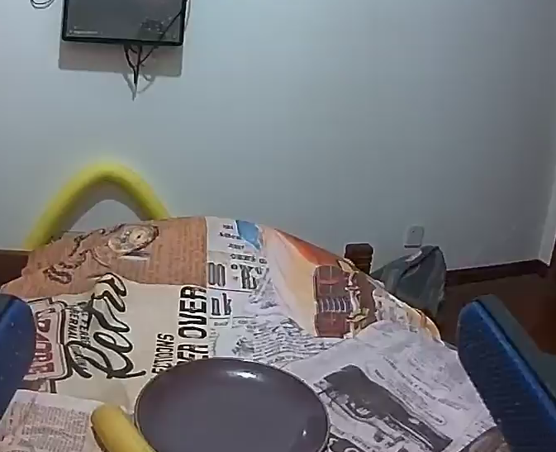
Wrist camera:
Q1. Range to the spot at pixel x=254, y=42, in metres? Roughly is fine.
A1. 1.7

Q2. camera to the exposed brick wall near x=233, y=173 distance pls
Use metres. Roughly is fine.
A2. not in the image

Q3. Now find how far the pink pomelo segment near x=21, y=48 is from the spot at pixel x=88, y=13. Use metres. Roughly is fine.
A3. no pink pomelo segment in view

Q4. distance the spot at pixel x=274, y=118 and the spot at pixel x=465, y=20
Use metres. Roughly is fine.
A4. 0.9

Q5. At which pixel can you see a printed cloth, and how far away, in metres?
A5. x=163, y=316, 0.7 meters

